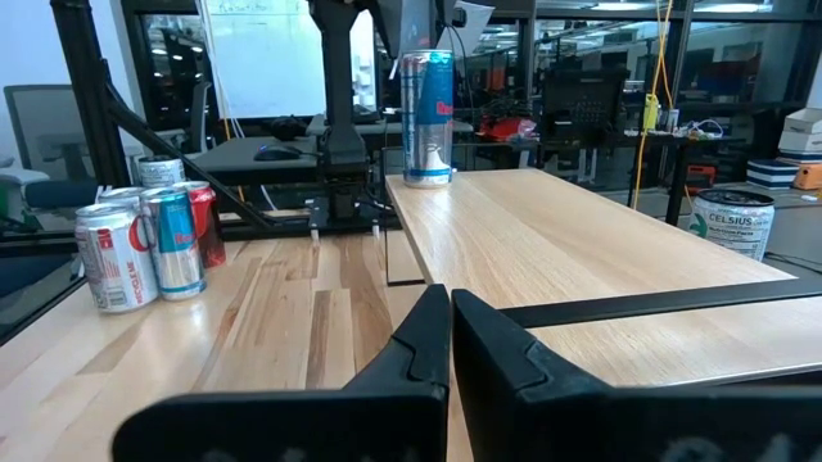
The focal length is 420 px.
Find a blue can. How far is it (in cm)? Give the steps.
Position in the image: (163, 200)
Edge pixels: (162, 187), (185, 298)
Size in the image = √((185 − 162)² + (298 − 187)²) = 113 px
Real size ≈ 14.0 cm
Distance = focal length × real size ÷ size in the image = 420 × 14.0 ÷ 113 = 52.0 cm
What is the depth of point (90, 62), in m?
0.599
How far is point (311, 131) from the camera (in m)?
1.441
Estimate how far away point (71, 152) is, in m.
2.696
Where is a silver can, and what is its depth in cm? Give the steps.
Position in the image: (109, 232)
Edge pixels: (103, 204), (131, 310)
Size in the image = √((131 − 103)² + (310 − 204)²) = 110 px
Real size ≈ 12.6 cm
Distance = focal length × real size ÷ size in the image = 420 × 12.6 ÷ 110 = 48.1 cm
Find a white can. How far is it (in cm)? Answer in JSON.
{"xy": [732, 216], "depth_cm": 33.9}
